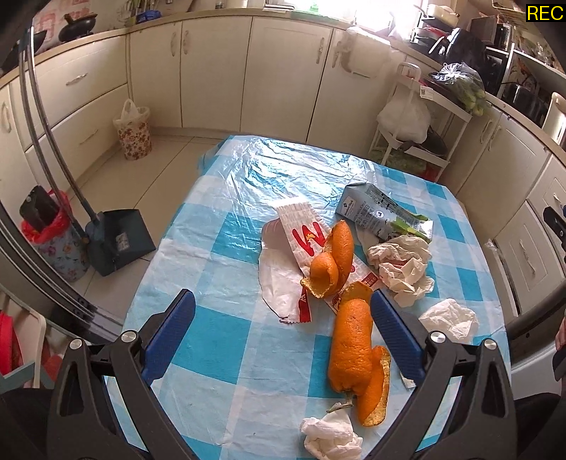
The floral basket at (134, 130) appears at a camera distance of 0.85 metres.
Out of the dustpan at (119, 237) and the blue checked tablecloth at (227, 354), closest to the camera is the blue checked tablecloth.
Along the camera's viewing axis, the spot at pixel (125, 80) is 0.80 metres out.
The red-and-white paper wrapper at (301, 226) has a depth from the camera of 0.24 metres.
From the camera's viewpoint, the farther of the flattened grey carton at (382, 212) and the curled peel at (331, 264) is the flattened grey carton.
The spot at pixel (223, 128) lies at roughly 1.10 metres from the camera.
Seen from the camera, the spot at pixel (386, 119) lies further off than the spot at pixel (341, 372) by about 0.65 metres.
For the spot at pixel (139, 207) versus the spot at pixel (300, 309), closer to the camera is the spot at pixel (300, 309).
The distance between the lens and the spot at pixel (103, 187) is 0.81 metres.
